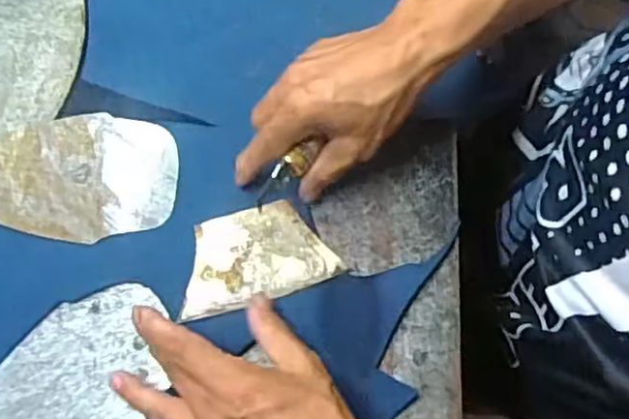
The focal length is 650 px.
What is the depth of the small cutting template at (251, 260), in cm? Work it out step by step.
Endpoints: (178, 317), (344, 266)
Real span ≈ 12.0 cm
Apparent span = sqrt((344 - 178)^2 + (317 - 266)^2) = 174 px
Distance from the camera = focal length * real span / apparent span = 650 * 12.0 / 174 = 44.8 cm
